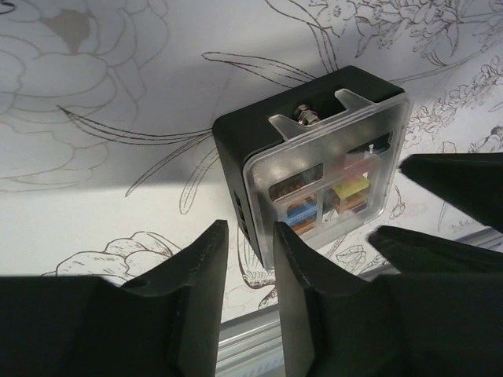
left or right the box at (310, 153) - Right
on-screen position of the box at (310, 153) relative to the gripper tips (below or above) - Above
